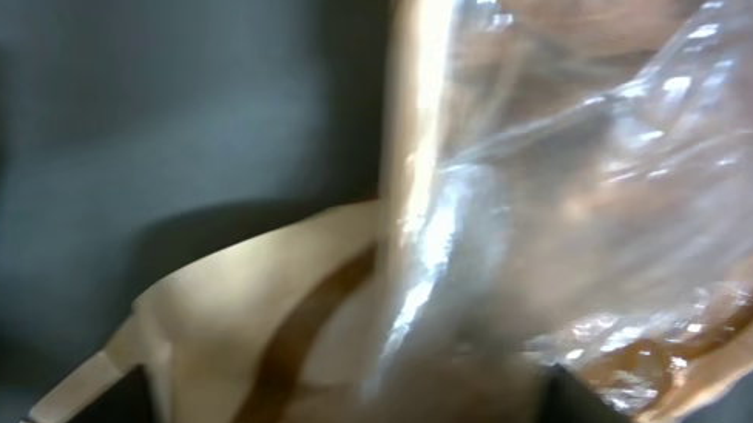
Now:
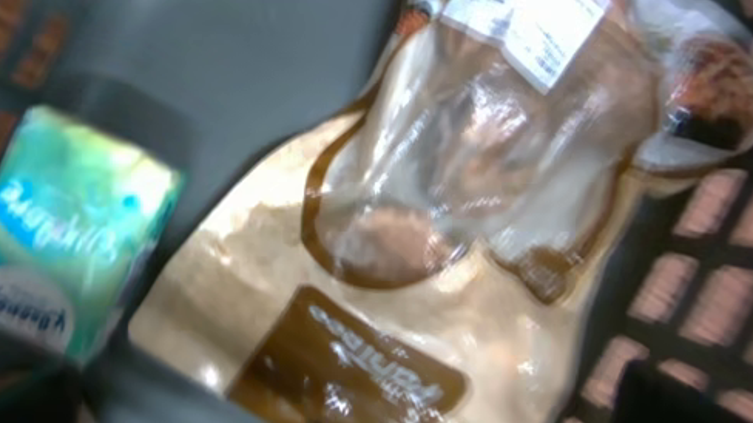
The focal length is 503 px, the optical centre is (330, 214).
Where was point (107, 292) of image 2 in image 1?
out of view
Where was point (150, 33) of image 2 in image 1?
out of view
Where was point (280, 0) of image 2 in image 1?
out of view
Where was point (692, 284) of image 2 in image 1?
out of view
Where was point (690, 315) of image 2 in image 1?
out of view
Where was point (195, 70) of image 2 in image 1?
out of view
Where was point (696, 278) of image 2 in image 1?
out of view
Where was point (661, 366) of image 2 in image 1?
out of view
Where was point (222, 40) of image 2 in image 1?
out of view
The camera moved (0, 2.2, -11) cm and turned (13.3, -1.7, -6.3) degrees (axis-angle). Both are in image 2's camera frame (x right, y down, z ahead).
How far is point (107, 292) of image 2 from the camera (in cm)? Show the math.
Match in image 1: out of view, so can't triangulate
Depth by eye ≈ 17.0 cm
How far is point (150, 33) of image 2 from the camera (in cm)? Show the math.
Match in image 1: out of view, so can't triangulate
Depth by eye ≈ 19.0 cm
